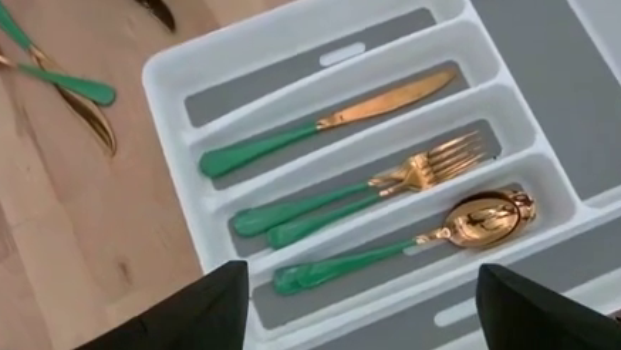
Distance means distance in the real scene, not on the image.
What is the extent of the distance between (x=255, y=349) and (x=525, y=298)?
0.28 m

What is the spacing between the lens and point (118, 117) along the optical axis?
1.335ft

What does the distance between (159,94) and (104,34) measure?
114mm

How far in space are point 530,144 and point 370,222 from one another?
134 millimetres

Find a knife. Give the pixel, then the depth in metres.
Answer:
(327, 121), 0.388 metres

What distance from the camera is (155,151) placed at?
0.40 m

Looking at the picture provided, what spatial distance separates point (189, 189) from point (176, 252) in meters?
0.06

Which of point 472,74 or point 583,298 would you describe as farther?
point 472,74

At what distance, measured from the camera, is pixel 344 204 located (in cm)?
36.8

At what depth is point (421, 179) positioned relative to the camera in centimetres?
36.3

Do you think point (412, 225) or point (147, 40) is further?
point (147, 40)

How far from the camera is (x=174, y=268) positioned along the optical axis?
0.36 metres

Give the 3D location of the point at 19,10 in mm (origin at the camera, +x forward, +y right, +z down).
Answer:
(445, -274, -154)

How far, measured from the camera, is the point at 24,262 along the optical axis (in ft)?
1.23

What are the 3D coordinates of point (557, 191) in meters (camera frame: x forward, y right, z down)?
(0.329, 0.179, 0.012)

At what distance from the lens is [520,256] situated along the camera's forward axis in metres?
0.34

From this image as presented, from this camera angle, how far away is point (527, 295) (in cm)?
8.4
